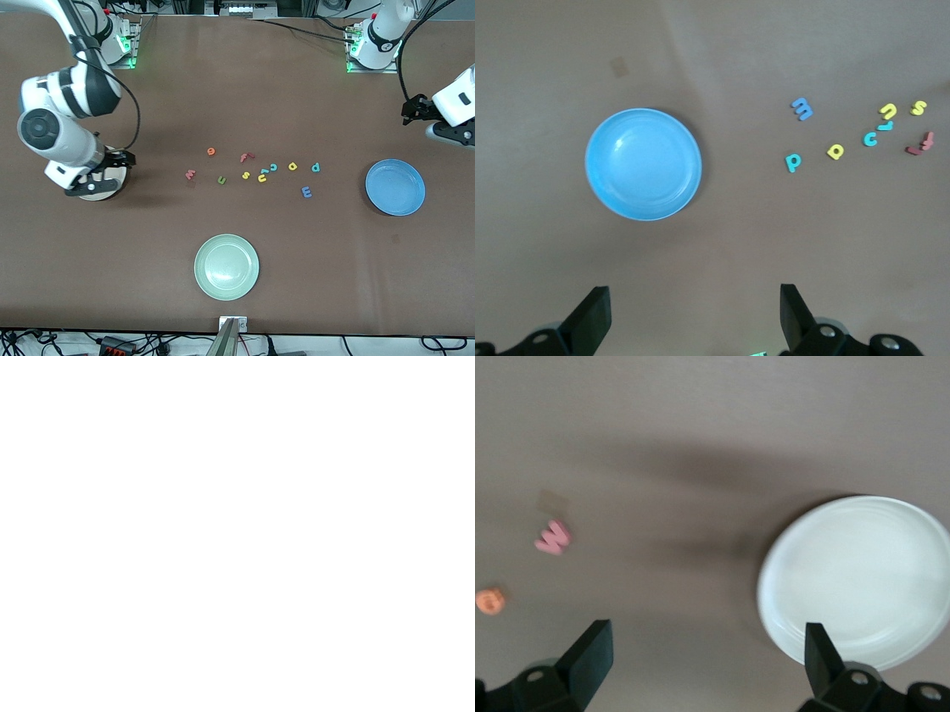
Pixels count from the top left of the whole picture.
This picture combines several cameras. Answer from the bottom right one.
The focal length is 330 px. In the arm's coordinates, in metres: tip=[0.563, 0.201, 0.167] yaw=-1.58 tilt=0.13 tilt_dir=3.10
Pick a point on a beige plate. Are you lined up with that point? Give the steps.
Beige plate: pixel (859, 581)
Where the gripper would land: (721, 526)
Gap right in the image ≈ 0.145 m
Gap up in the image ≈ -0.060 m
Image right, in the arm's axes = (cos(yaw), sin(yaw)) = (cos(-1.58), sin(-1.58)) = (-0.009, -1.000)
Image up, in the arm's axes = (-sin(yaw), cos(yaw)) = (1.000, -0.009)
Move = gap right × image right + gap up × image up = 0.145 × (-0.009, -1.000) + (-0.060) × (1.000, -0.009) = (-0.061, -0.144) m
Target = tip + move = (0.563, 0.201) + (-0.061, -0.144) = (0.502, 0.057) m
Length of the move = √((-0.061)² + (-0.144)²) = 0.156 m
Lined up (within 0.02 m)? 0.156 ≥ 0.02, so no
